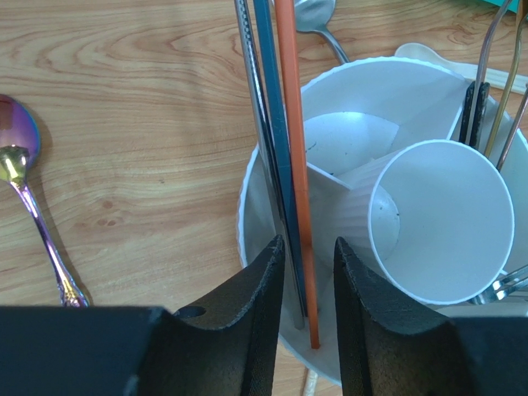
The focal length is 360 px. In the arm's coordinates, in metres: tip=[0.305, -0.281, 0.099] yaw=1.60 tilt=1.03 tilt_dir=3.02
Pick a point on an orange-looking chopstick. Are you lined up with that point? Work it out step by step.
Orange-looking chopstick: pixel (289, 51)
Where the gripper would land, going straight down: (308, 247)
Error right in the picture ~ -0.018 m
Error up in the picture ~ 0.058 m
Picture right, in the arm's axes = (cos(yaw), sin(yaw)) = (cos(1.60), sin(1.60)) = (-0.029, 1.000)
Picture up, in the arm's axes = (-sin(yaw), cos(yaw)) = (-1.000, -0.029)
Move = error right * picture right + error up * picture up = -0.018 * (-0.029, 1.000) + 0.058 * (-1.000, -0.029) = (-0.057, -0.020) m
Target = tip + move = (0.305, -0.281) + (-0.057, -0.020) = (0.248, -0.301) m
Distance to move = sqrt((-0.057)**2 + (-0.020)**2) = 0.060 m
Lined up (within 0.02 m)? 0.060 >= 0.02, so no
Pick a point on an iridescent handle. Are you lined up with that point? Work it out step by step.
Iridescent handle: pixel (71, 292)
Where the gripper would land, going straight down: (308, 247)
Error right in the picture ~ -0.119 m
Error up in the picture ~ -0.027 m
Picture right, in the arm's axes = (cos(yaw), sin(yaw)) = (cos(1.60), sin(1.60)) = (-0.029, 1.000)
Picture up, in the arm's axes = (-sin(yaw), cos(yaw)) = (-1.000, -0.029)
Move = error right * picture right + error up * picture up = -0.119 * (-0.029, 1.000) + (-0.027) * (-1.000, -0.029) = (0.030, -0.118) m
Target = tip + move = (0.305, -0.281) + (0.030, -0.118) = (0.335, -0.399) m
Distance to move = sqrt(0.030**2 + (-0.118)**2) = 0.122 m
Lined up (within 0.02 m)? 0.122 >= 0.02, so no
